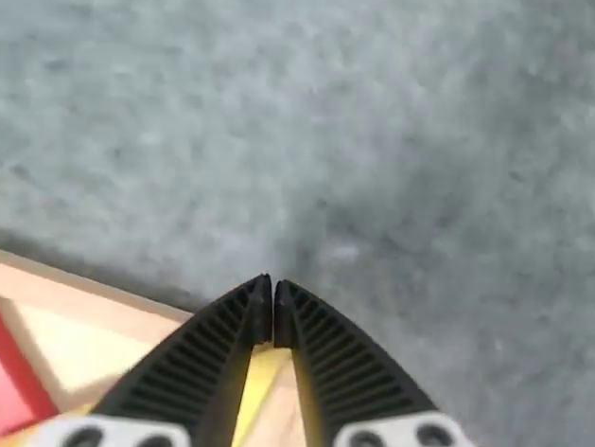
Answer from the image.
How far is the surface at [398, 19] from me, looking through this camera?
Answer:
The surface at [398, 19] sits about 0.126 m away.
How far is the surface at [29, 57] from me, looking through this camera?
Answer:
The surface at [29, 57] sits about 0.124 m away.
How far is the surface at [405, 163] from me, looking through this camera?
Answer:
The surface at [405, 163] sits about 0.133 m away.
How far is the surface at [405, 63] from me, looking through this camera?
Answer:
The surface at [405, 63] sits about 0.128 m away.
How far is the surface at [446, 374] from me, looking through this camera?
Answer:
The surface at [446, 374] sits about 0.146 m away.
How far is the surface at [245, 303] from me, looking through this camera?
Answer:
The surface at [245, 303] sits about 0.116 m away.
